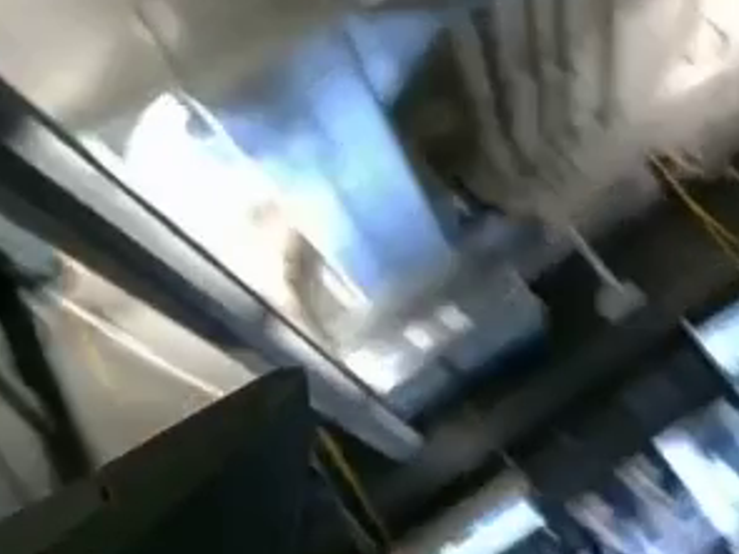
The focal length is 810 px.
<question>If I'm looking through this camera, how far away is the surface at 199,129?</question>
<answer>226.3 centimeters.</answer>
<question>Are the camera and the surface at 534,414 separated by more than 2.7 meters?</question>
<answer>Yes.</answer>
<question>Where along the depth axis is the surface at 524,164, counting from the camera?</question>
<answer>298.3 centimeters.</answer>
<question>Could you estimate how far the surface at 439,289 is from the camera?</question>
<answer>332.8 centimeters.</answer>
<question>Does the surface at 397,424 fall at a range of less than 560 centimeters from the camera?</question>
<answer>Yes.</answer>
